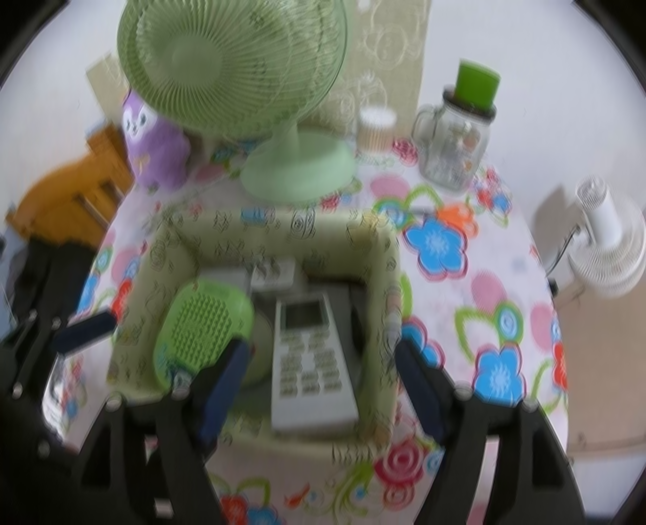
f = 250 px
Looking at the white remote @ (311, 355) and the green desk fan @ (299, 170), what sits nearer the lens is the white remote.
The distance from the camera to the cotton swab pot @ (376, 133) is three hundred eight millimetres.
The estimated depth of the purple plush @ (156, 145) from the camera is two hundred eighty-five millimetres.
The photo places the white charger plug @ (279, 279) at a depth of two hundred millimetres.
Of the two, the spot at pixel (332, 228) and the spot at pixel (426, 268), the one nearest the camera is the spot at pixel (332, 228).
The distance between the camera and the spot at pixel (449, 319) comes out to two hundred twenty-nine millimetres.
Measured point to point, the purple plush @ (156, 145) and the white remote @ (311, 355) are three hundred eighty-two millimetres apart.
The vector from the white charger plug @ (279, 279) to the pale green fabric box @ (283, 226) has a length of forty-four millimetres.
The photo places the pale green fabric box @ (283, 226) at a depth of one hundred eighty millimetres.
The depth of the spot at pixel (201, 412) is sixty-five millimetres.
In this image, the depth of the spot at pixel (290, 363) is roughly one hundred forty-two millimetres.
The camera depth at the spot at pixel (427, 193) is three hundred fourteen millimetres.
